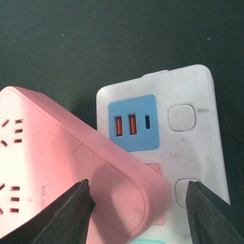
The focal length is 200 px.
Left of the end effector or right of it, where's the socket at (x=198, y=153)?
right
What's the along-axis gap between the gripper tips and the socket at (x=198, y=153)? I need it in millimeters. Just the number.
18
